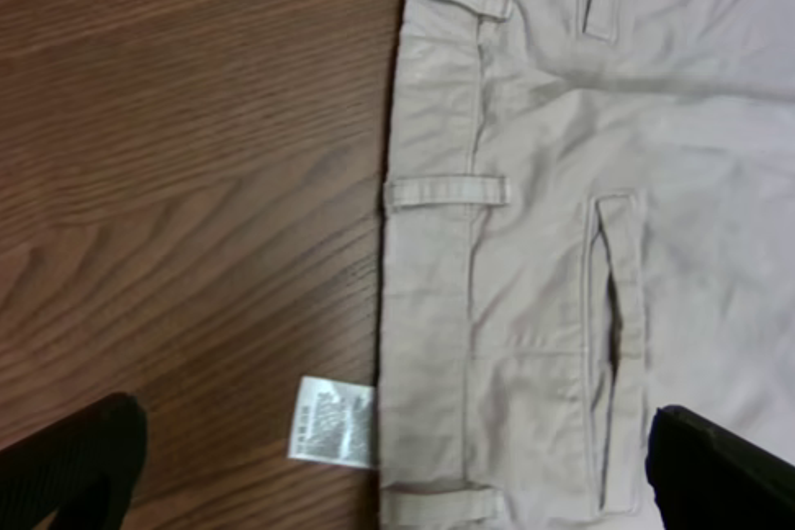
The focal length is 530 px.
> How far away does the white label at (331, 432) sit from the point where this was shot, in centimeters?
Somewhere near 24.1 cm.
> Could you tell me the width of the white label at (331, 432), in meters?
That'd be about 0.036 m.
